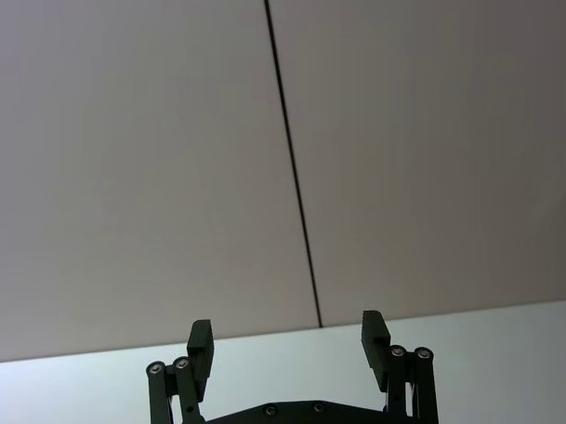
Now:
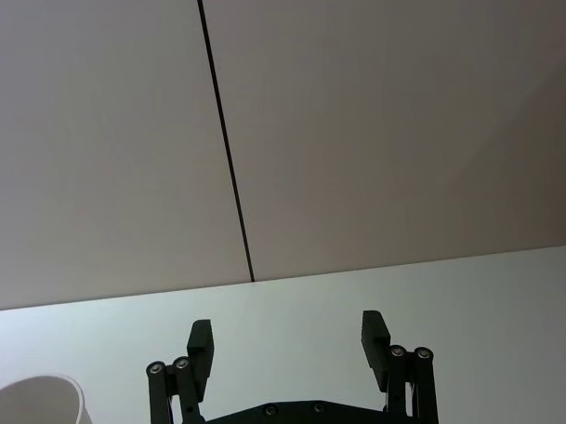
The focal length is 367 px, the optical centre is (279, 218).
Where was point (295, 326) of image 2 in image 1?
hidden
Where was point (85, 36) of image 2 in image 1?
[188, 110]
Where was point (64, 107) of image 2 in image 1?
[163, 177]
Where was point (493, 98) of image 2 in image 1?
out of view
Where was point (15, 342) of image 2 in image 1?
[104, 408]
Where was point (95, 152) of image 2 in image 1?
[189, 218]
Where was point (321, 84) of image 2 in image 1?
[427, 143]
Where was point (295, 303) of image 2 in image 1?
hidden
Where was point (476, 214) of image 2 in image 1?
out of view
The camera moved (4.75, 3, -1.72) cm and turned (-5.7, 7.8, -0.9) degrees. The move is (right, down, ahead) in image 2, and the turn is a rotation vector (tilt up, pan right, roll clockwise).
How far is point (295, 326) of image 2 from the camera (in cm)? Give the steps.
Match in image 1: hidden, so can't triangulate
Depth by eye: about 40.8 cm
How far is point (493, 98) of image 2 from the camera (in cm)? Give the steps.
Match in image 1: out of view, so can't triangulate
Depth by eye: about 35.6 cm
